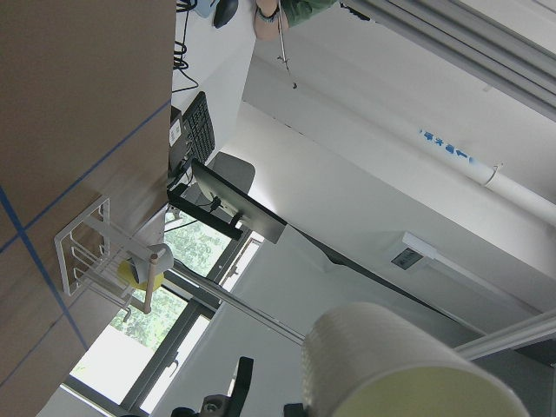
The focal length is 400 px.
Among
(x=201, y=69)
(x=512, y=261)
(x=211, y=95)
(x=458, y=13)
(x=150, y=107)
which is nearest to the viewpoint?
(x=458, y=13)

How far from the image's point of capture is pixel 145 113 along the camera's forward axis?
2.594 ft

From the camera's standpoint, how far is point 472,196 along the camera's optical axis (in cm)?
254.5

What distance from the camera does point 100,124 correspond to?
671 millimetres

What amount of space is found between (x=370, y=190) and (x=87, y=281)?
1.909 metres

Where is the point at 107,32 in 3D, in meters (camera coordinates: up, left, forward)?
(0.249, 0.239, 0.563)

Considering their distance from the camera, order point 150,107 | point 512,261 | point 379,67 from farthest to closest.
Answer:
point 379,67 → point 512,261 → point 150,107

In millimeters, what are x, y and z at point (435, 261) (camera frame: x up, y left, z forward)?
(-338, -1040, 2672)

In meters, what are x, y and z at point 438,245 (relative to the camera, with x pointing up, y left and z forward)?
(-0.225, -1.039, 2.626)

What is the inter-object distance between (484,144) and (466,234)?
70.8 cm

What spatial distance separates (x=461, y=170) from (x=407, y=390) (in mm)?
2560

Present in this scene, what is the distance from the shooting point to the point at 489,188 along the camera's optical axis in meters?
2.523

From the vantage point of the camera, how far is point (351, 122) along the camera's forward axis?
2.612 m

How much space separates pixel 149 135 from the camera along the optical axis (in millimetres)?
860

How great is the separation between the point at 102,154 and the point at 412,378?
26.50 inches

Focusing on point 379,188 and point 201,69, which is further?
point 379,188

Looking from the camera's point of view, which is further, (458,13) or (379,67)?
(379,67)

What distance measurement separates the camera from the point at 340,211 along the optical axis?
2.833 m

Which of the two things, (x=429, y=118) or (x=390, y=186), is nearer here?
(x=390, y=186)

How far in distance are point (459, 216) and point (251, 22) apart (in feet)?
5.731

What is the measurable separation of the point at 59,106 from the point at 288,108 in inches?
81.94

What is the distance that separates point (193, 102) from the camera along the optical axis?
125.3 cm

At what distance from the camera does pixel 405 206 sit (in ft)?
8.220
